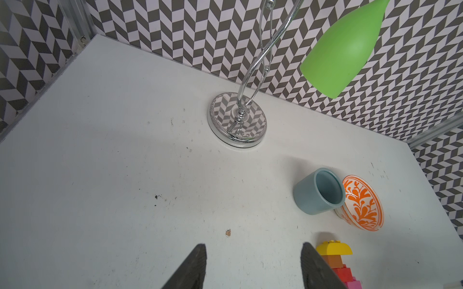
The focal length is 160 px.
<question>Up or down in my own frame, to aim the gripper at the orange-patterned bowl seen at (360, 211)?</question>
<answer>down</answer>
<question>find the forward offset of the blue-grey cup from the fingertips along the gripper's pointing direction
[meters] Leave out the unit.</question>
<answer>0.175</answer>
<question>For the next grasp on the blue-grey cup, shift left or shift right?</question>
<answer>right</answer>
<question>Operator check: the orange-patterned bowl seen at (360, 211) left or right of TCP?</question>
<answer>right</answer>
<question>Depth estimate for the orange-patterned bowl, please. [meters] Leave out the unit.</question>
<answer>0.387</answer>
